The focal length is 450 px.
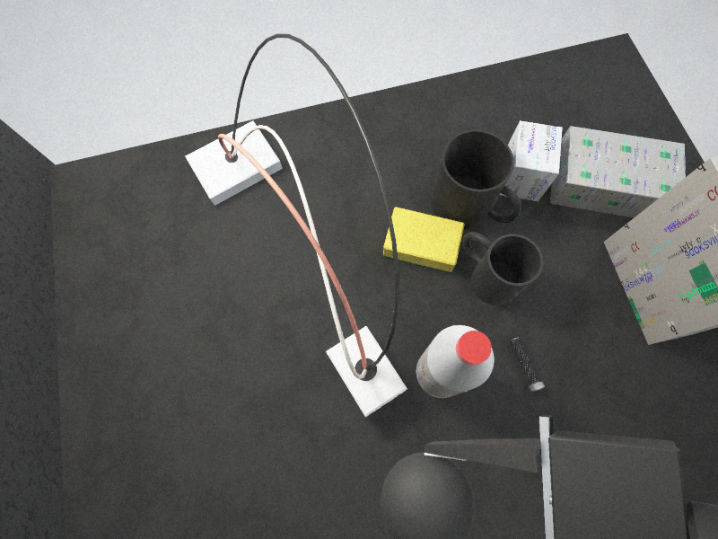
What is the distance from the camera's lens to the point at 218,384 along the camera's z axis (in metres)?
0.604

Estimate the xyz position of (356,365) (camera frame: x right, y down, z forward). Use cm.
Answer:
(-0.3, 11.7, 55.5)

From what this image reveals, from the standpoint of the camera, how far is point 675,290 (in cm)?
53.7

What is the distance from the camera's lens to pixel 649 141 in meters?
0.640

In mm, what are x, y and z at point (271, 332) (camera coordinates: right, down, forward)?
(-121, 87, 626)

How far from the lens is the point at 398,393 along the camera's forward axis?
0.548 m

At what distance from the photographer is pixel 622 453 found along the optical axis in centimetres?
23.9

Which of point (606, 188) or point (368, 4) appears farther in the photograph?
point (368, 4)

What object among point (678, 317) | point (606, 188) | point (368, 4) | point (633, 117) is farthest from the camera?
point (368, 4)

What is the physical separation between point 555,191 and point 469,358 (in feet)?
1.230

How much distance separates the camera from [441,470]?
289mm

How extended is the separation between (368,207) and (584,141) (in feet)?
1.053

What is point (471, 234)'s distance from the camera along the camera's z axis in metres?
0.586

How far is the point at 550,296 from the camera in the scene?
0.634 meters

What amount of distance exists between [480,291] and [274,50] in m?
1.400

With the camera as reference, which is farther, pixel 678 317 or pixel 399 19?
pixel 399 19

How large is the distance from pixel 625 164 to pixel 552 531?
0.540 m
